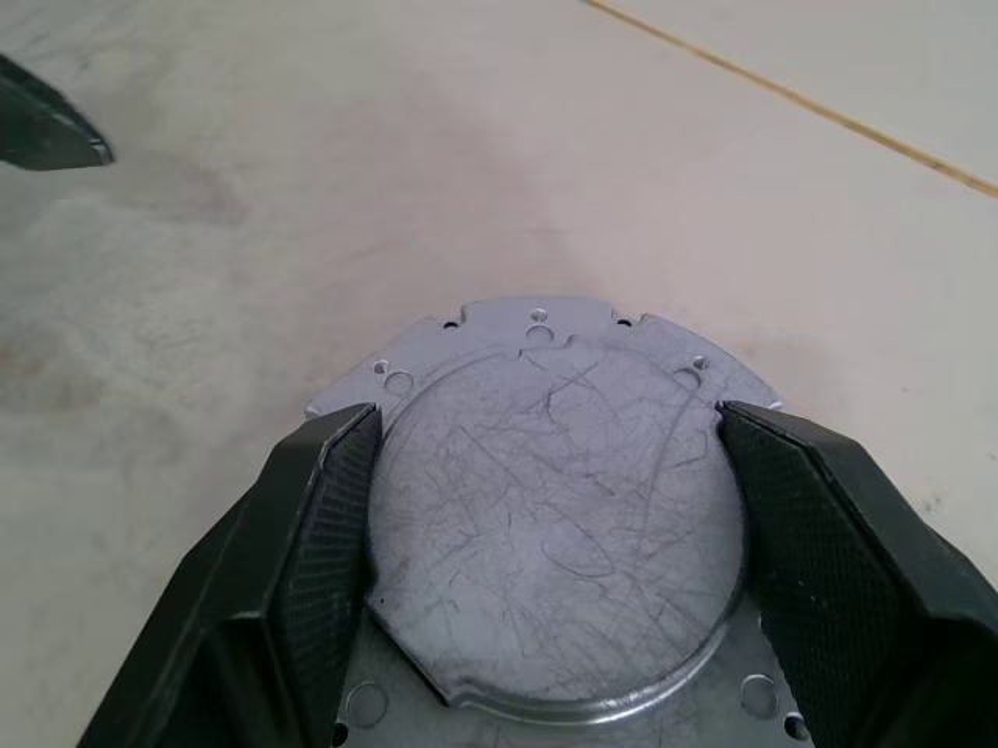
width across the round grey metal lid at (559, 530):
5.4 centimetres.
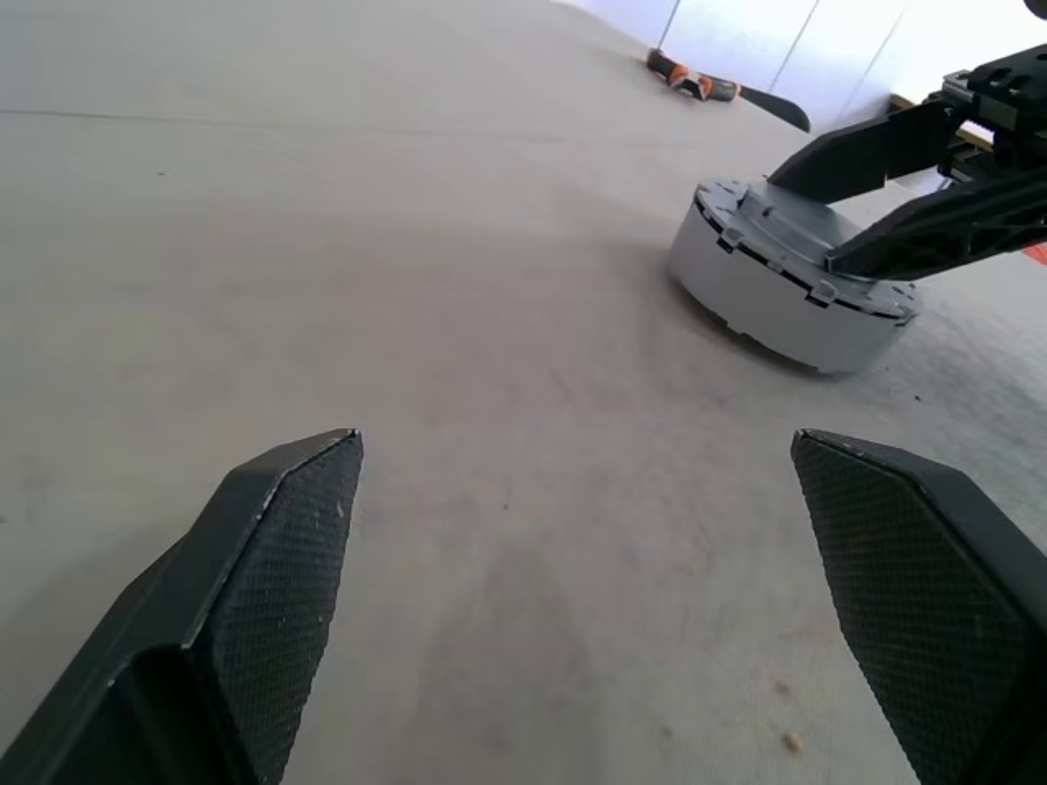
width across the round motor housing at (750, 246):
8.7 centimetres.
